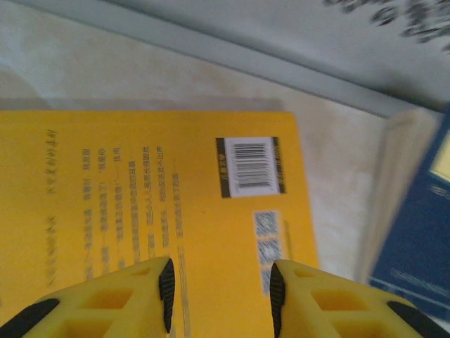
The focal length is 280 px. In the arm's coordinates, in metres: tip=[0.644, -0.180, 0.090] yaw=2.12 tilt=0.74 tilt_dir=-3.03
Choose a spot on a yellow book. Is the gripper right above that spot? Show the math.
Yellow book: pixel (175, 211)
Going straight down, the gripper lands at: (188, 254)
Error right in the picture ≈ -0.008 m
Error up in the picture ≈ 0.022 m
Picture right, in the arm's axes = (cos(yaw), sin(yaw)) = (cos(2.12), sin(2.12)) = (-0.522, 0.853)
Picture up, in the arm's axes = (-sin(yaw), cos(yaw)) = (-0.853, -0.522)
Move = error right × picture right + error up × picture up = -0.008 × (-0.522, 0.853) + 0.022 × (-0.853, -0.522) = (-0.015, -0.018) m
New position = tip + move = (0.644, -0.180) + (-0.015, -0.018) = (0.629, -0.198) m
Length of the move = √((-0.015)² + (-0.018)²) = 0.023 m
Lined up (within 0.02 m)? 0.023 ≥ 0.02, so no
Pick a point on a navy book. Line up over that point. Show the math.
Navy book: pixel (415, 239)
Going straight down, the gripper lands at: (188, 254)
Error right in the picture ≈ 0.155 m
Error up in the picture ≈ 0.005 m
Picture right, in the arm's axes = (cos(yaw), sin(yaw)) = (cos(2.12), sin(2.12)) = (-0.522, 0.853)
Picture up, in the arm's axes = (-sin(yaw), cos(yaw)) = (-0.853, -0.522)
Move = error right × picture right + error up × picture up = 0.155 × (-0.522, 0.853) + 0.005 × (-0.853, -0.522) = (-0.085, 0.130) m
New position = tip + move = (0.644, -0.180) + (-0.085, 0.130) = (0.559, -0.050) m
Length of the move = √((-0.085)² + 0.130²) = 0.155 m
Already lined up (within 0.02 m)? 0.155 ≥ 0.02, so no
